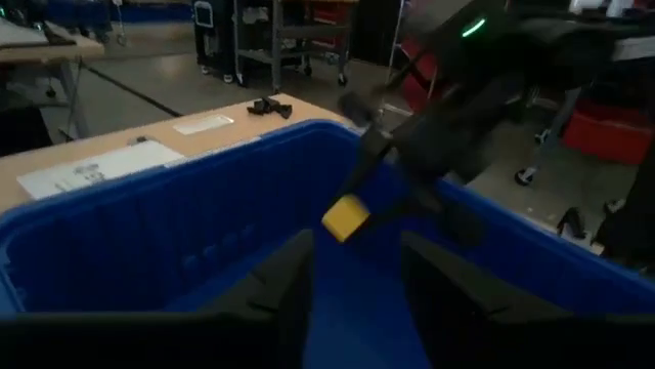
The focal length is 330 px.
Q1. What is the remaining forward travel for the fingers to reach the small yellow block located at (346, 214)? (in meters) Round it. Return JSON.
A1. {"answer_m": 0.20}

